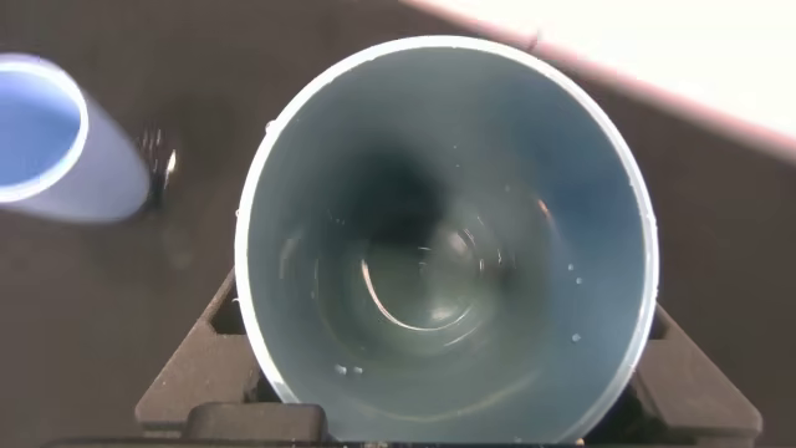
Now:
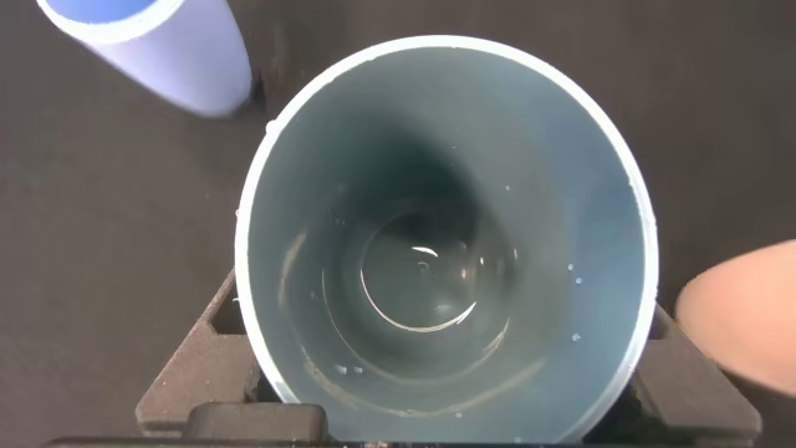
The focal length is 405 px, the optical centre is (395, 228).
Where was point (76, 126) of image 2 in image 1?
out of view
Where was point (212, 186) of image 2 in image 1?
[106, 288]
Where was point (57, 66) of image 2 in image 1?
out of view
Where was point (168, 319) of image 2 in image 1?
[56, 420]
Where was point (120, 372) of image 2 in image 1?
out of view
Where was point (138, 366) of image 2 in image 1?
out of view
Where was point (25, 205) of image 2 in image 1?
out of view
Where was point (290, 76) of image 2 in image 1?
[186, 183]
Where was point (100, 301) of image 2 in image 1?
out of view
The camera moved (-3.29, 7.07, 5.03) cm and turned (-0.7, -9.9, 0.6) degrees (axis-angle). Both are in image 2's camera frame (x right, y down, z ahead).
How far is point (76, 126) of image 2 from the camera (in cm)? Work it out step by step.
In image 1: out of view, so can't triangulate
Depth by eye ≈ 28.8 cm
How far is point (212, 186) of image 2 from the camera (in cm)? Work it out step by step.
In image 1: (106, 288)
Lens distortion: small
Without the rotation = (106, 288) rotated by (0.7, 9.9, -0.6) degrees = (202, 280)
Shift in y = 280 − 186 = 94 px
Pixels from centre = 280 − 228 = 52 px
Depth = (focal length × move down − pixels from centre × move ahead) ÷ shift = (405 × 7.07 − 52 × 5.03) ÷ 94 = (2863.35 − 261.56) ÷ 94 = 2601.79 ÷ 94 = 27.7 cm
